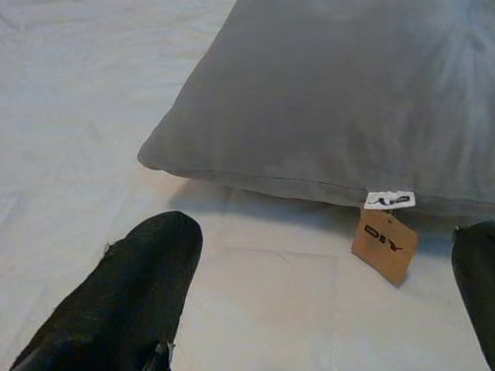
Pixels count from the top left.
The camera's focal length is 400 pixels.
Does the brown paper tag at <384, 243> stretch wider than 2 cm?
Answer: yes
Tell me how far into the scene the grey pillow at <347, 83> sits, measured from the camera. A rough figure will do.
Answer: roughly 23 cm
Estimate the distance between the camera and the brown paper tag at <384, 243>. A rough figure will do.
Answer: roughly 26 cm
